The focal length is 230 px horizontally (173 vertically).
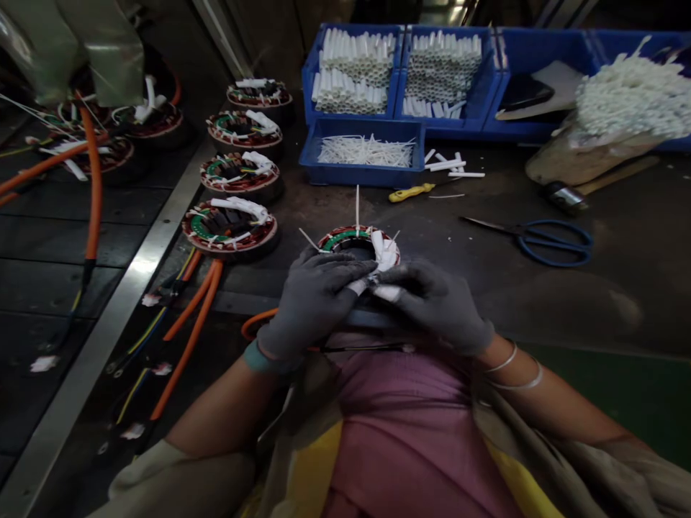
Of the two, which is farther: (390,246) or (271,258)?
(271,258)

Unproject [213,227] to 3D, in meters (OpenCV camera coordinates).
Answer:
(-0.196, -0.062, 0.351)

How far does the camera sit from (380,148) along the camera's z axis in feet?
1.311

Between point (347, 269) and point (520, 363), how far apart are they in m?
0.231

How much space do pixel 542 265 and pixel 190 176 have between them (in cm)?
63.9

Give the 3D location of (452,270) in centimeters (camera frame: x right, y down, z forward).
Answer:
(16.6, 2.4, 33.7)

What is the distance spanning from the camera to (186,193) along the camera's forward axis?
0.426 metres

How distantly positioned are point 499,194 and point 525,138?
6.64 inches

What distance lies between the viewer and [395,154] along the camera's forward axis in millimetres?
404

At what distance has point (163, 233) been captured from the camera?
1.319ft

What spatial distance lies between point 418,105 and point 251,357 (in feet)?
2.117

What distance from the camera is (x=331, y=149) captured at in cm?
41.4

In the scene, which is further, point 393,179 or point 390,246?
point 393,179

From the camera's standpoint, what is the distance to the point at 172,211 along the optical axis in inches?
16.35

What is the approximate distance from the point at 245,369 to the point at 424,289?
206 millimetres

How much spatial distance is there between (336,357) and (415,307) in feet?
0.967

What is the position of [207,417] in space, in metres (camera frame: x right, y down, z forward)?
(-0.137, 0.210, 0.237)

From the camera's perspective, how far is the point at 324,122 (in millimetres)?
416

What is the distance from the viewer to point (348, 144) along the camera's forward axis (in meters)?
0.410

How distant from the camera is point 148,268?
0.385m
